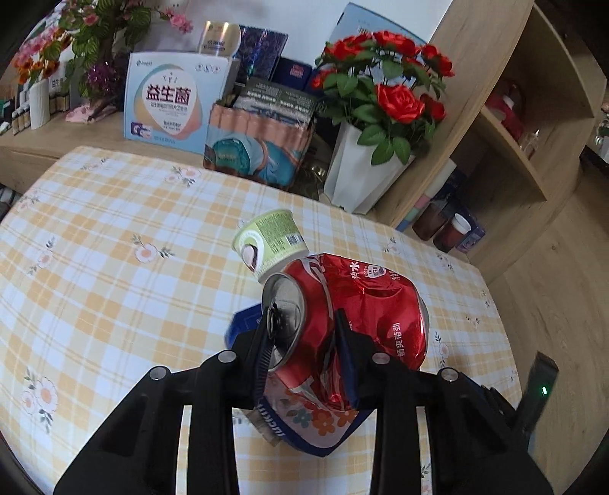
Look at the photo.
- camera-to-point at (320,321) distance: 105mm
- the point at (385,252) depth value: 437mm
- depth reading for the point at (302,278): 122mm
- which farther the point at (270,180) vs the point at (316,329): The point at (270,180)
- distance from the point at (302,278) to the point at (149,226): 265mm
